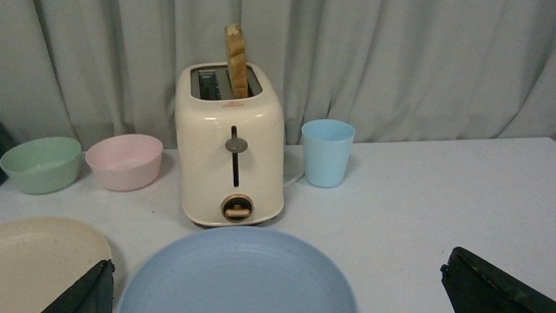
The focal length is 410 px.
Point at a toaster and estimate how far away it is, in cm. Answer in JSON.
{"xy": [231, 138], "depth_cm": 45.7}
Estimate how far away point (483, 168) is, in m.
0.640
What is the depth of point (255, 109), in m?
0.462
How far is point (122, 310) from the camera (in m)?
0.387
